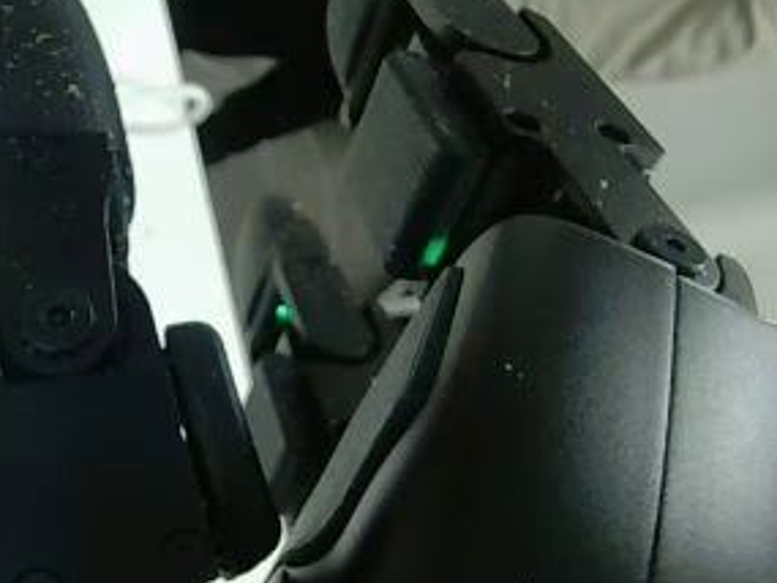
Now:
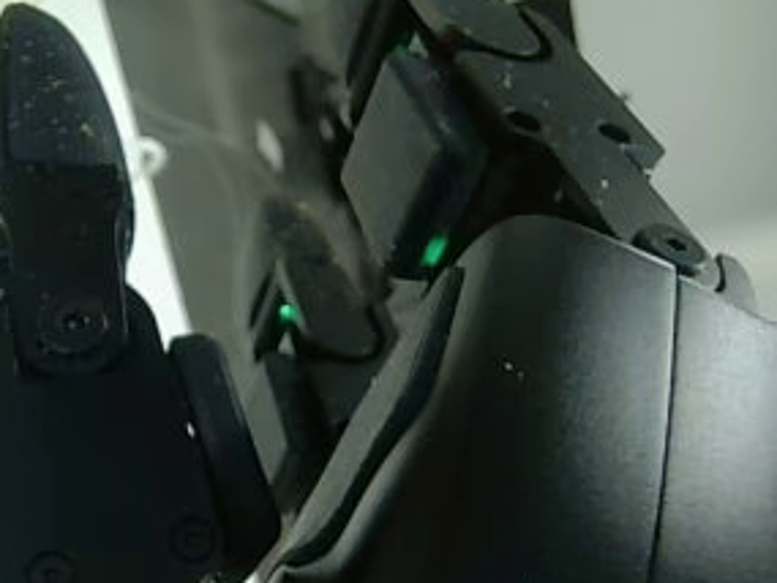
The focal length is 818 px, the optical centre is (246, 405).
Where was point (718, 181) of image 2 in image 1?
[771, 142]
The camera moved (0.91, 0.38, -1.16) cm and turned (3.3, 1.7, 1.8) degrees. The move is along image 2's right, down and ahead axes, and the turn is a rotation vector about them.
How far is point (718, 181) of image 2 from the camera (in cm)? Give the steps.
Same point in image 1: (771, 142)
Lens distortion: small
With the camera's turn undone = (771, 142) rotated by (-3.3, -1.7, -1.8) degrees = (721, 182)
Disparity in x = 721 - 718 = 3 px, too small to triangulate
Depth ≈ 372.4 cm
